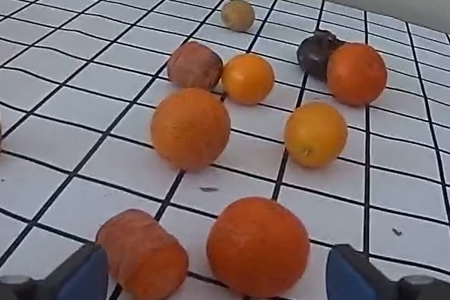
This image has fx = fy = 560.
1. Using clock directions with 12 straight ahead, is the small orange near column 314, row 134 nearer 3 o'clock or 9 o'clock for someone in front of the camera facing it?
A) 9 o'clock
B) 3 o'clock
A
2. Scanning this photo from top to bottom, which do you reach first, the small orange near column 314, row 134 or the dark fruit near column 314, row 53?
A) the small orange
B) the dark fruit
B
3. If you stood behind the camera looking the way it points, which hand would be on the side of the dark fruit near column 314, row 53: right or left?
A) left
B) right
B
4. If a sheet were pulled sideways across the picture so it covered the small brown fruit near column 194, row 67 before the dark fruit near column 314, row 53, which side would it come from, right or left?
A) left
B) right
A
